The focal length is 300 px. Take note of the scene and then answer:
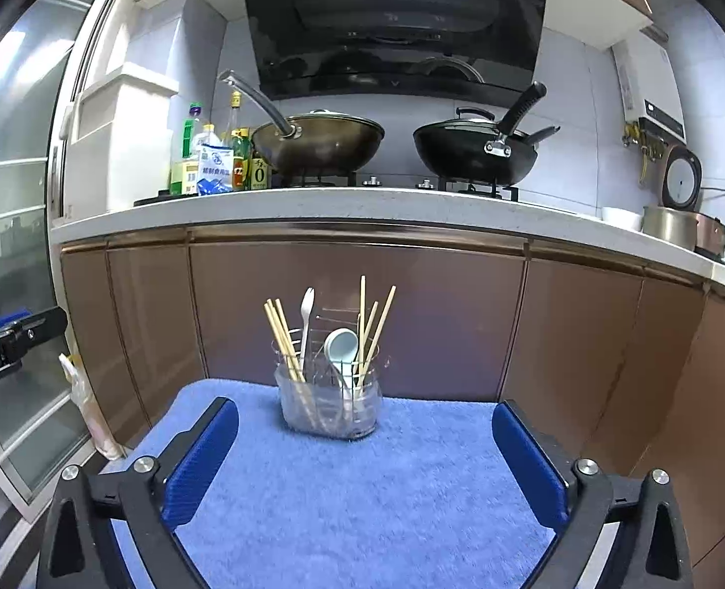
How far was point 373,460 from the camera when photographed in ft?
1.173

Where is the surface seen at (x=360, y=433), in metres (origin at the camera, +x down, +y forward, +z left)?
(0.193, 0.393, 0.004)

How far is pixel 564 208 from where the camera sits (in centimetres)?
88.1

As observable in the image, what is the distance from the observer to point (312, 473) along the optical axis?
0.332 metres

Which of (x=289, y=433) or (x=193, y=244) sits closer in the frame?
(x=289, y=433)

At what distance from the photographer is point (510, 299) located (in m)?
0.438

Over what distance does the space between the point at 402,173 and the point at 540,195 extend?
1.588 ft

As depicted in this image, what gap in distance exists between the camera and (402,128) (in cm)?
87.8

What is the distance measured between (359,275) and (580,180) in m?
0.968

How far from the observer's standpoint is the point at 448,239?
16.58 inches

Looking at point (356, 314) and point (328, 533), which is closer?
point (328, 533)

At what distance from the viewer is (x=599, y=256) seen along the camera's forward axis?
0.397 meters

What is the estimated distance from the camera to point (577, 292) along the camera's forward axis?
42.1 centimetres

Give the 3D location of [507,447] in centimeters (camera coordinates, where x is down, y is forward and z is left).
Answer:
(5.5, 9.1, -5.3)

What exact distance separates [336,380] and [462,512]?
237 millimetres

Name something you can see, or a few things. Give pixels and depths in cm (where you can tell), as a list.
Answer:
- black pan (477,152): 55.9 cm
- blue towel (359,495): 30.1 cm
- pale blue spoon (341,351): 39.4 cm
- white fork (307,317): 41.9 cm
- wok (319,144): 58.6 cm
- clear utensil holder (329,406)

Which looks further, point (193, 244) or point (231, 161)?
point (231, 161)

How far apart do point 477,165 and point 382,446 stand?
0.579m
